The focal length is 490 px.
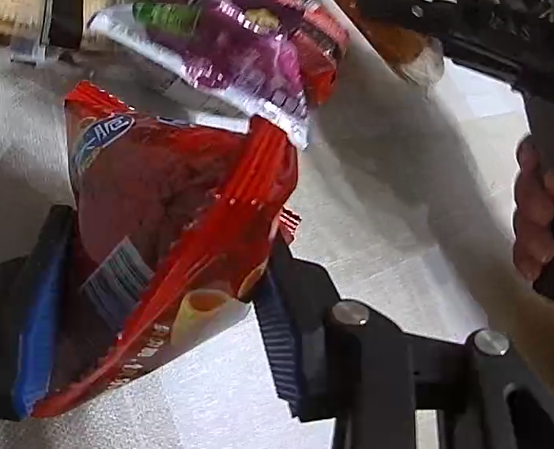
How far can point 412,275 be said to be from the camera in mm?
275

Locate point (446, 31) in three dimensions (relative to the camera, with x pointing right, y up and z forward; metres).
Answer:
(0.100, 0.100, 0.249)

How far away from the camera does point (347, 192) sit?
0.27 meters

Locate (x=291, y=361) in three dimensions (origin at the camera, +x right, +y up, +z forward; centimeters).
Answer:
(0.4, -2.6, 8.9)

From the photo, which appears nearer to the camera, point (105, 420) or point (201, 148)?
point (201, 148)

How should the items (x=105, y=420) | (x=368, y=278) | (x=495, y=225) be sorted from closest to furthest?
(x=105, y=420) → (x=368, y=278) → (x=495, y=225)

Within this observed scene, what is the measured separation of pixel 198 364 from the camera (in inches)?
7.59

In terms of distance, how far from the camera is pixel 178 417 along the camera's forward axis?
0.593 feet

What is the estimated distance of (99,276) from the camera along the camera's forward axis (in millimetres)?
103

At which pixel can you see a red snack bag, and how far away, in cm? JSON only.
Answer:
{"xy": [168, 216], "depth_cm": 9.6}

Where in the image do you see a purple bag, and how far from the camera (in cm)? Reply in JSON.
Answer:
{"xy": [224, 43], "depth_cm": 18.5}

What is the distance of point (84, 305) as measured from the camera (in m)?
0.11

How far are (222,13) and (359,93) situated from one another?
155 millimetres

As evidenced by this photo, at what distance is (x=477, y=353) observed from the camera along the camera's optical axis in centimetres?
8.4

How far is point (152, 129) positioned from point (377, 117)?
232mm

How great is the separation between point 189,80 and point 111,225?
0.10 metres

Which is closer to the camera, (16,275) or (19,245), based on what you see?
(16,275)

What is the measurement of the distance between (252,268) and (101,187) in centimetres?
3.9

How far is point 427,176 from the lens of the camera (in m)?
0.32
